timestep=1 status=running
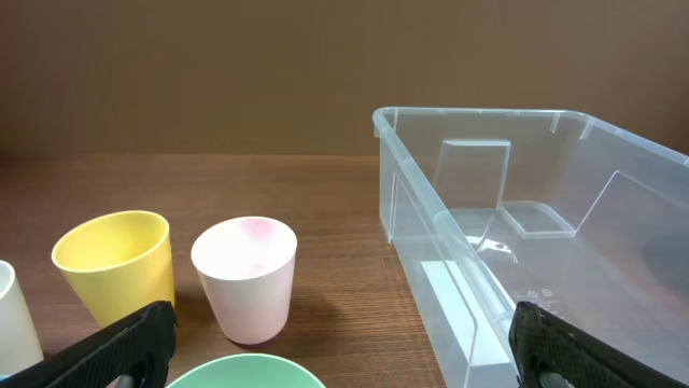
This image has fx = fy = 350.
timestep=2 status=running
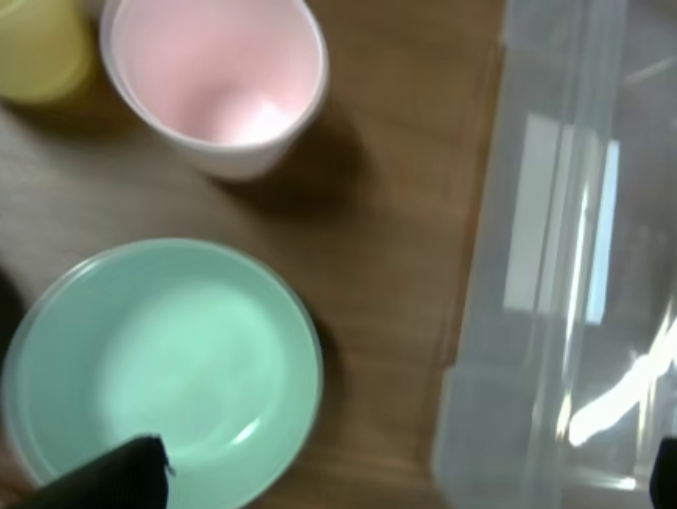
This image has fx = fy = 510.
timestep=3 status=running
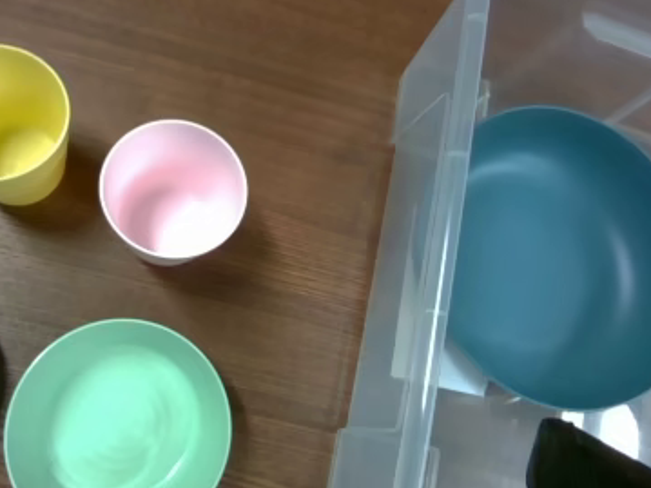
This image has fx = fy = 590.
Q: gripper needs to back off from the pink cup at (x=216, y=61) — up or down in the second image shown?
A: Down.
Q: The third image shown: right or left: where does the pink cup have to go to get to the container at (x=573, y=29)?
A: Right.
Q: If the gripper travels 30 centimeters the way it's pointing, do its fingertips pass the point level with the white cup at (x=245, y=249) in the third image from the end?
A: Yes.
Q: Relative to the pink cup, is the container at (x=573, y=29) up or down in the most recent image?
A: Up.
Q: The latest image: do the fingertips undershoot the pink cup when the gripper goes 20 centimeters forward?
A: Yes.
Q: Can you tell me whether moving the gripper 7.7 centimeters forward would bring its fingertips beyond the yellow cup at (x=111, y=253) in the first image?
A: No.
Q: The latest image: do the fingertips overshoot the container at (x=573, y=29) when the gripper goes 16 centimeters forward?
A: No.
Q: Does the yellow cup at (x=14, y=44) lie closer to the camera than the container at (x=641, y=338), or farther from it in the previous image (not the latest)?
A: Closer.
